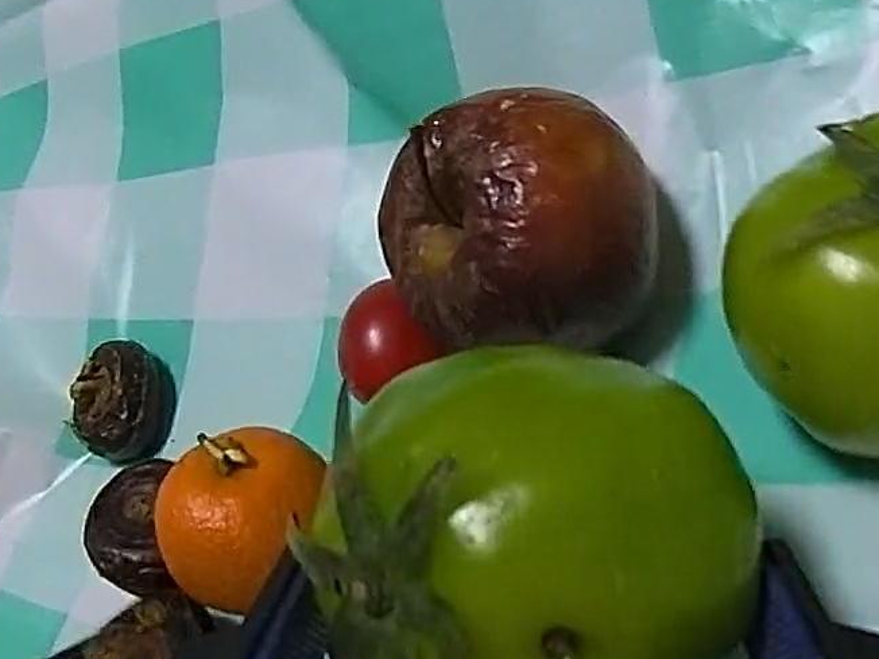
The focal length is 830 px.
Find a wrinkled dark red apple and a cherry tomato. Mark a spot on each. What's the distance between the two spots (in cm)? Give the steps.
Wrinkled dark red apple: pixel (522, 233), depth ≈ 16.4 cm
Cherry tomato: pixel (388, 337), depth ≈ 19.7 cm
Difference across the image ≈ 3.8 cm
Depth difference = 19.7 - 16.4 = 3.3 cm
Total distance = √(difference across the image² + depth difference²) = √(3.8² + 3.3²) = 5.0 cm
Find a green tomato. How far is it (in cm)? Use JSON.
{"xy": [556, 545], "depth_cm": 9.7}
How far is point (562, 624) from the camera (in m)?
0.095
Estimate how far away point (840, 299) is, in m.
0.120
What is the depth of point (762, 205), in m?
0.133
